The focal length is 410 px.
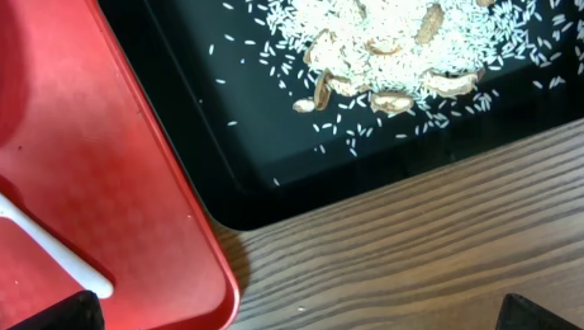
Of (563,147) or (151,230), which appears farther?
(151,230)

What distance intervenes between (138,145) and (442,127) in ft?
0.707

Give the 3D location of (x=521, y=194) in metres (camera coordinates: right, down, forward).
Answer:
(0.160, 0.021, 0.282)

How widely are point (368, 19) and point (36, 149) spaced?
264 mm

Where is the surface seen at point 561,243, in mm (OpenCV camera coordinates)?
(194, 56, 290)

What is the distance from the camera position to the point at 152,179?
31.3 centimetres

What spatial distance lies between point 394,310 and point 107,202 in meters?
0.244

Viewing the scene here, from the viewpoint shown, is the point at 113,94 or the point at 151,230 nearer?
the point at 113,94

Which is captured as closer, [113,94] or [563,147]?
[563,147]

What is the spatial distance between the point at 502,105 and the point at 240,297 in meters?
0.236

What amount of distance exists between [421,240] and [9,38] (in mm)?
329

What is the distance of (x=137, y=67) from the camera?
0.247m

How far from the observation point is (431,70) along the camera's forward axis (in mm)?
257

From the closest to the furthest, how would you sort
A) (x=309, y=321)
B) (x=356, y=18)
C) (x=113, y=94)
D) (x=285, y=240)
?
(x=356, y=18)
(x=113, y=94)
(x=285, y=240)
(x=309, y=321)

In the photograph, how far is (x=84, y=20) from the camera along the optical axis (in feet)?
0.912

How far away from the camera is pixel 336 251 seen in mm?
317

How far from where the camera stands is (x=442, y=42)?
250mm

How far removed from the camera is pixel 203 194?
0.270 meters

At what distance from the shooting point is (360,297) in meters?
0.328

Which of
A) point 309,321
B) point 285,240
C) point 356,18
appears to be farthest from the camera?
point 309,321

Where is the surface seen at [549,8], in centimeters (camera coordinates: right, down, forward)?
(15.2, -9.2, 23.7)

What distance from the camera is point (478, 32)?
0.246m

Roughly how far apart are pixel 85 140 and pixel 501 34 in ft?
0.968
